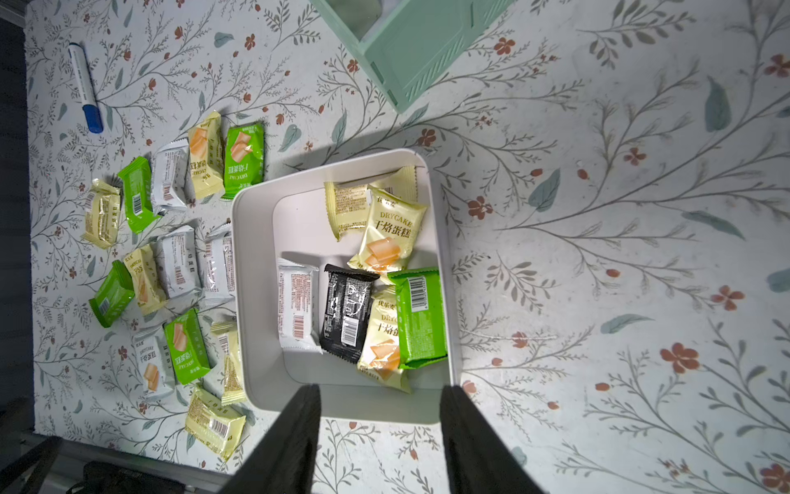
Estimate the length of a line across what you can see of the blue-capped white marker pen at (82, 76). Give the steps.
Actual span ≈ 15.5 cm
Edges: (73, 42), (97, 133)
Apparent span = sqrt((97 - 73)^2 + (133 - 42)^2) = 94 px
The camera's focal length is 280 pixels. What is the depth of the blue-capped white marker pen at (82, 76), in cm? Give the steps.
Distance from the camera = focal length * actual span / apparent span = 280 * 15.5 / 94 = 46.2 cm
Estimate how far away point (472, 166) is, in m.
0.239
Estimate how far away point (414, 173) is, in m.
0.245
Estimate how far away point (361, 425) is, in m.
0.268
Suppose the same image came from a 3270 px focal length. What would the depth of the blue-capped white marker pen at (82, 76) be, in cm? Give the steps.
Distance from the camera = focal length * actual span / apparent span = 3270 * 15.5 / 94 = 539.2 cm
